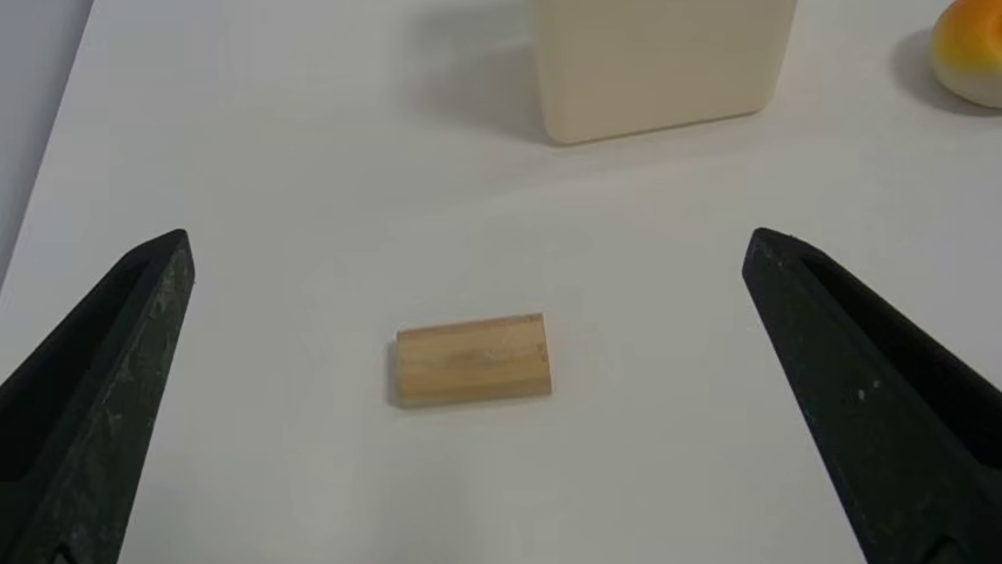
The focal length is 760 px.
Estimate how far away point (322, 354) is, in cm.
34.5
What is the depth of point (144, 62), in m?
0.516
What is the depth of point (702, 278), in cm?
32.2
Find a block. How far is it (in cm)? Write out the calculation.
Position in the image: (474, 361)
Edges: (395, 370), (548, 353)
Size in pixels = √((548 − 395)² + (370 − 353)²) = 154 px
Actual size ≈ 6.2 cm
Depth = focal length × actual size / size in pixels = 760 × 6.2 / 154 = 30.6 cm
